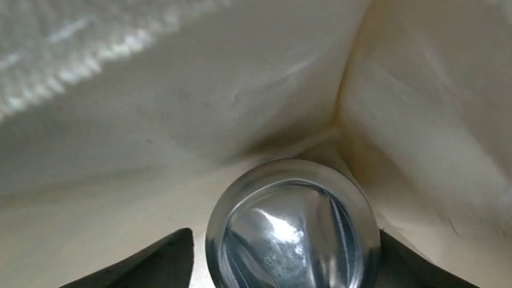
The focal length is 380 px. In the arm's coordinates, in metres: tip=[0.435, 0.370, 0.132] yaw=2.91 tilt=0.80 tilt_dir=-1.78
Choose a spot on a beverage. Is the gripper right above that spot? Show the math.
Beverage: pixel (292, 247)
Where the gripper would land: (279, 236)
Error right in the picture ≈ 0.006 m
Error up in the picture ≈ 0.004 m
Picture right, in the arm's axes = (cos(yaw), sin(yaw)) = (cos(2.91), sin(2.91)) = (-0.973, 0.230)
Picture up, in the arm's axes = (-sin(yaw), cos(yaw)) = (-0.230, -0.973)
Move = error right × picture right + error up × picture up = 0.006 × (-0.973, 0.230) + 0.004 × (-0.230, -0.973) = (-0.007, -0.003) m
Target = tip + move = (0.435, 0.370) + (-0.007, -0.003) = (0.428, 0.367) m
Distance to move = √((-0.007)² + (-0.003)²) = 0.008 m
Lined up (within 0.02 m)? 0.008 < 0.02, so yes
